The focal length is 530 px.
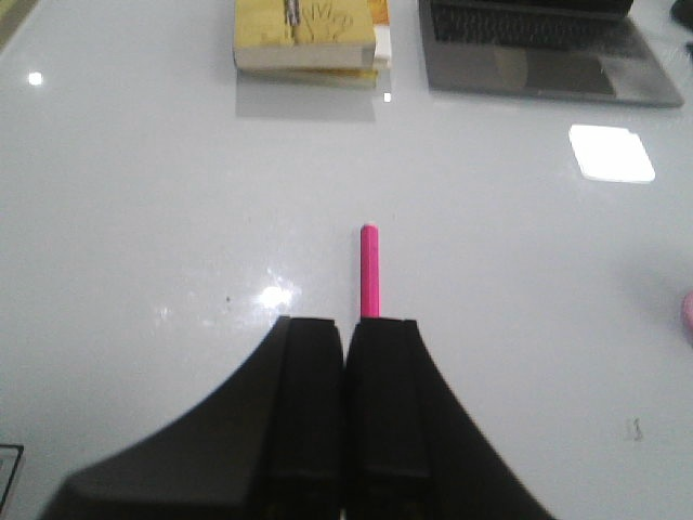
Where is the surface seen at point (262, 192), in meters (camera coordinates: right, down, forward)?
(-0.079, -0.041, 0.492)

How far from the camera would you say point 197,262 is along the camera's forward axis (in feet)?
1.435

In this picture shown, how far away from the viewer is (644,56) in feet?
2.227

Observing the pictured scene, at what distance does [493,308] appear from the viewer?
1.424 ft

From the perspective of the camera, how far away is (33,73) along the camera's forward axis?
0.570 meters

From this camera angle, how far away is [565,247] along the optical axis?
481 millimetres

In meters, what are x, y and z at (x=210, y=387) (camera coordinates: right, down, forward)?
(-0.095, 0.105, 0.372)

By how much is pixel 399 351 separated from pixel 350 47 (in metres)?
0.487

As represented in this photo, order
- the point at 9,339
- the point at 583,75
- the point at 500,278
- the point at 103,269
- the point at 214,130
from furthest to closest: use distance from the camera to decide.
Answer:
the point at 583,75, the point at 214,130, the point at 500,278, the point at 103,269, the point at 9,339

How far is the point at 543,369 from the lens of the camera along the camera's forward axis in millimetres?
403

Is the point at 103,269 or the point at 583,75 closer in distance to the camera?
the point at 103,269

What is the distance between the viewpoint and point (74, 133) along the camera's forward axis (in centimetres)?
51.8

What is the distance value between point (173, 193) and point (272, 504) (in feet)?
1.449

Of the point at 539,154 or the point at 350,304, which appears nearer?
the point at 350,304

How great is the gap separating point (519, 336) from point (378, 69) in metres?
0.359

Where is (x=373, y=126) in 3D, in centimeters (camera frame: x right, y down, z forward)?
(2.7, -11.7, 56.5)

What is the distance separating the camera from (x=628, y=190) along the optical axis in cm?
53.4

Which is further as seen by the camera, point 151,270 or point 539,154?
point 539,154

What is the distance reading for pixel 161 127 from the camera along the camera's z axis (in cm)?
53.4

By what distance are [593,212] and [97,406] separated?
0.451 meters

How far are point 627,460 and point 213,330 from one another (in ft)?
1.001

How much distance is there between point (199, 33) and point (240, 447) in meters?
0.654

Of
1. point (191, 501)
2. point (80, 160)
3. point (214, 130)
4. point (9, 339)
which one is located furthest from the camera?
point (214, 130)
